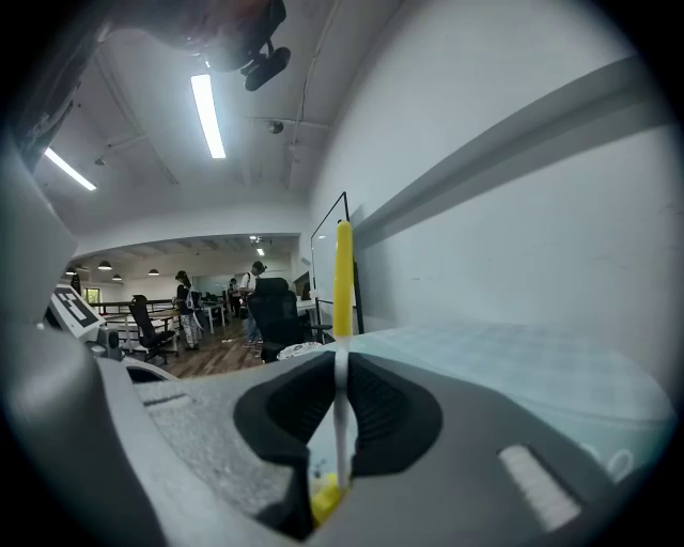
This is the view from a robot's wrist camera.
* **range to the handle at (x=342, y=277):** 0.11 meters.
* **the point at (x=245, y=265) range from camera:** 4.98 meters.
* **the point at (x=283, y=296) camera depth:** 1.65 meters.
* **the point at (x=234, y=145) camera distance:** 1.98 meters.
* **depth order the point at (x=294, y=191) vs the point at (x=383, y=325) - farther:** The point at (x=294, y=191).
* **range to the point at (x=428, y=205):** 0.88 meters.
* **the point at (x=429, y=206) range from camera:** 0.88 meters.
